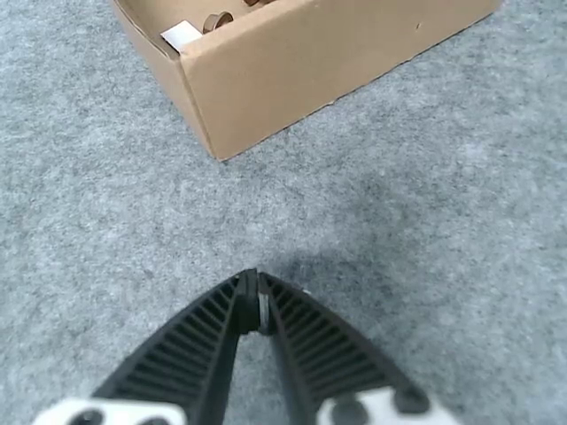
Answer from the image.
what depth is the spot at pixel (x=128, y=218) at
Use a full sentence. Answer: The picture puts the spot at pixel (x=128, y=218) at a depth of 0.186 meters.
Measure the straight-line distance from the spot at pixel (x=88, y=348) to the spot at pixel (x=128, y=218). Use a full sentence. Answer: A string stretched from the spot at pixel (x=88, y=348) to the spot at pixel (x=128, y=218) would measure 0.058 meters.
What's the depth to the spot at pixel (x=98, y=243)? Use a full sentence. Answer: Along the camera's viewing axis, the spot at pixel (x=98, y=243) is 0.182 meters out.
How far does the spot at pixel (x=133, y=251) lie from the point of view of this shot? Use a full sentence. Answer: The spot at pixel (x=133, y=251) has a depth from the camera of 0.180 meters.
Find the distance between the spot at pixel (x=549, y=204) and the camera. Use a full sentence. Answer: The camera sees the spot at pixel (x=549, y=204) at a depth of 0.180 meters.
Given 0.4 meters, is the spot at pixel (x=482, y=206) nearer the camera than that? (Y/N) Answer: Y
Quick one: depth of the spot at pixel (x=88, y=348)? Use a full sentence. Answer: The z-distance from the camera to the spot at pixel (x=88, y=348) is 0.163 meters.
